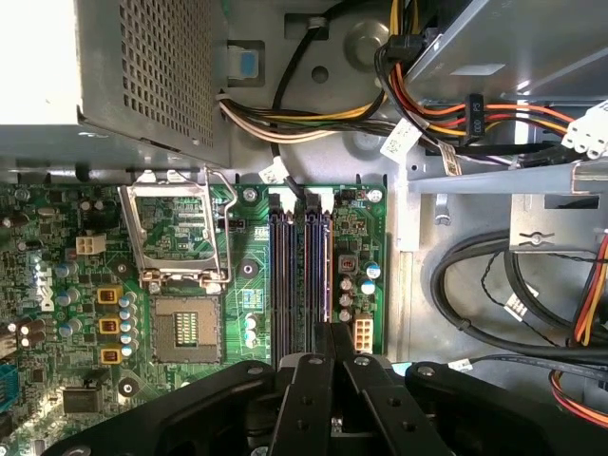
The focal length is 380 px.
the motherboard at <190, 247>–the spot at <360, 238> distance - 3.9in
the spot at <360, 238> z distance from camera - 8.6in
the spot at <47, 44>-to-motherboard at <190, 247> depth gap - 5.8in
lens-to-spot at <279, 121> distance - 8.1in
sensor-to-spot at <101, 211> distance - 8.4in
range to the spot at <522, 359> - 8.6in
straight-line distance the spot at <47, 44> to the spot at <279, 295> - 6.5in
